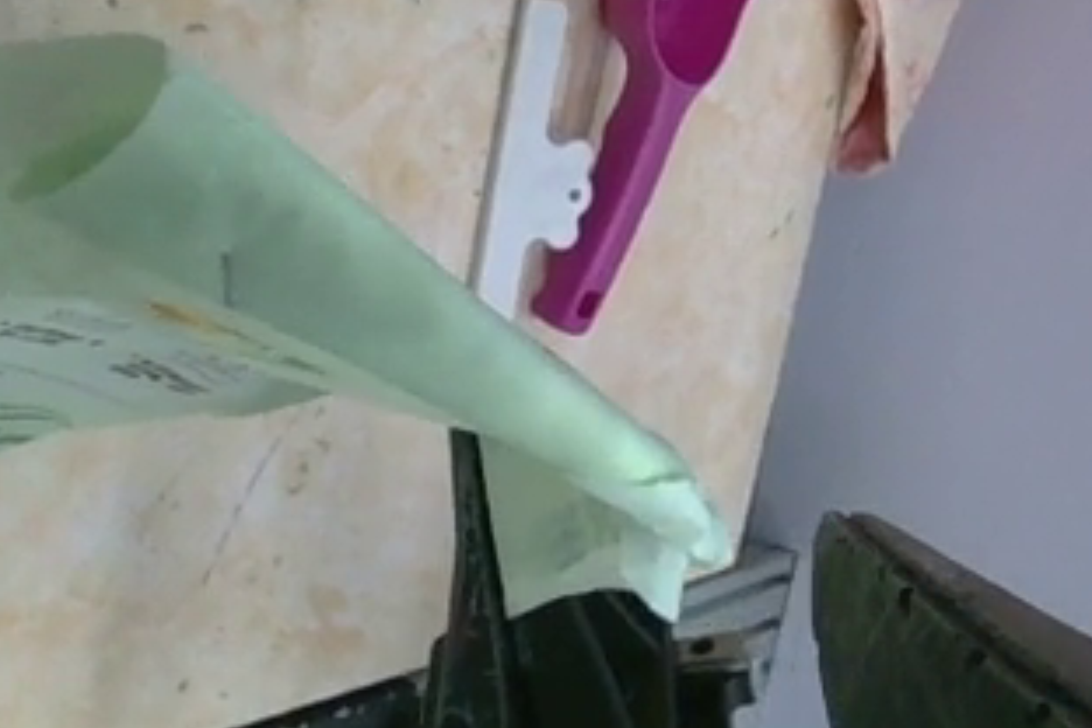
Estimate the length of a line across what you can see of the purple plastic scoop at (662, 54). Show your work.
Physical size ≈ 5.1 cm
Opposite edges: (606, 27), (713, 79)
Size in the image = √((713 - 606)² + (79 - 27)²) = 119 px
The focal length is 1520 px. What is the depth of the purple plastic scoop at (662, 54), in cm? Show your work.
Distance = focal length · physical size / size in the image = 1520 · 5.1 / 119 = 65.1 cm
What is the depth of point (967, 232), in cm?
88.4
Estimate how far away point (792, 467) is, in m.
0.957
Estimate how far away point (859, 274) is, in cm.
92.5
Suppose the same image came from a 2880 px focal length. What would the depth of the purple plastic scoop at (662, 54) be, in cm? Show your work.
Distance = focal length · physical size / size in the image = 2880 · 5.1 / 119 = 123.4 cm
